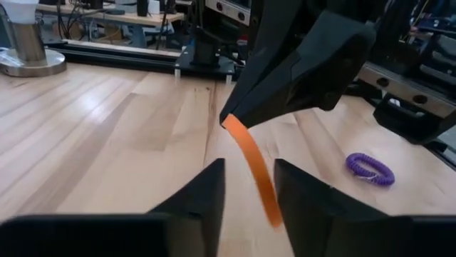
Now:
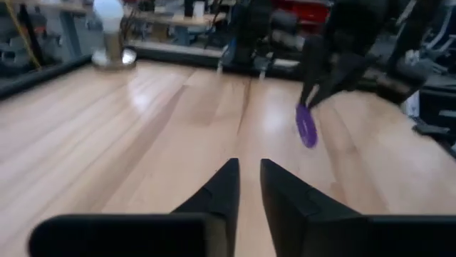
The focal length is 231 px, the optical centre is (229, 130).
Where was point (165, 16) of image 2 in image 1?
[115, 15]
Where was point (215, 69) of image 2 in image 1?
[172, 74]
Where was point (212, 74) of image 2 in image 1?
[168, 79]
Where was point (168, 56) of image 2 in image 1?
[111, 57]
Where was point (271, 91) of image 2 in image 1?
hidden
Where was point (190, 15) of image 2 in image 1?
[144, 13]
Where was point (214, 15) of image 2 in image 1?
[171, 14]
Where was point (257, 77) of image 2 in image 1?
[223, 82]
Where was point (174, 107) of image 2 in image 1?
[114, 125]
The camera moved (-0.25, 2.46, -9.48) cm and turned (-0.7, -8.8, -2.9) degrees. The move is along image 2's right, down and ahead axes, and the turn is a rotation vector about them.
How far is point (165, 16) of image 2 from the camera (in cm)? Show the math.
In image 1: (115, 15)
Lens distortion: small
Corrected for the turn = (115, 15) rotated by (0.7, 8.8, 2.9) degrees = (161, 14)
Disparity in x = 161 - 165 = -4 px, too small to triangulate
Estimated depth ≈ 173.8 cm
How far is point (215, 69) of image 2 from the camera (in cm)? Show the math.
In image 1: (172, 74)
Lens distortion: small
Corrected for the turn = (172, 74) rotated by (0.7, 8.8, 2.9) degrees = (211, 71)
Disparity in x = 211 - 215 = -4 px, too small to triangulate
Estimated depth ≈ 60.7 cm
